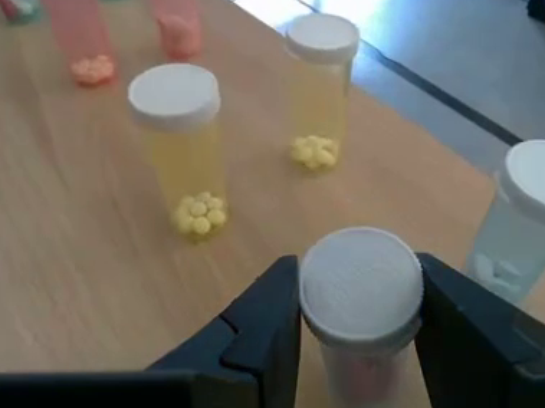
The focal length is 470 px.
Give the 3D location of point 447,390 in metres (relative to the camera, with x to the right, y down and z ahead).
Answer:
(0.030, 0.032, 0.077)

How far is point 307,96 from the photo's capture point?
0.578ft

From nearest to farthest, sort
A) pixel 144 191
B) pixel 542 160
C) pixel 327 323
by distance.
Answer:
pixel 327 323
pixel 542 160
pixel 144 191

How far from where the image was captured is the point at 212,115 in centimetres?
13.9

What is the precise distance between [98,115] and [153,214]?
72 millimetres

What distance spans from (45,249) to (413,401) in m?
0.140

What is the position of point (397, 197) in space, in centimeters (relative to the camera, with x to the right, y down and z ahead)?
(5.3, -0.3, 19.5)

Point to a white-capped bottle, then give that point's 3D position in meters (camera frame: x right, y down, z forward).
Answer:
(358, 312), at (0.016, 0.020, 0.087)

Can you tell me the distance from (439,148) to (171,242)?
126 mm

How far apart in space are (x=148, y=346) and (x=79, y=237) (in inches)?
2.16

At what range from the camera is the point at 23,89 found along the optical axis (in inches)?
9.64

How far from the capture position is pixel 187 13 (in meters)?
0.246

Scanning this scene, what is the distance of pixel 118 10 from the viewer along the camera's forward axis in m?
0.300

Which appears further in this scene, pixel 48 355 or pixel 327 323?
pixel 48 355

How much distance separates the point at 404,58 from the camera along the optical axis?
2.126 meters

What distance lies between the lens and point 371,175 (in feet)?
0.662

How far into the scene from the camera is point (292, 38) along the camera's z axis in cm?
15.9

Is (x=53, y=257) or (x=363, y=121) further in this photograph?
(x=363, y=121)
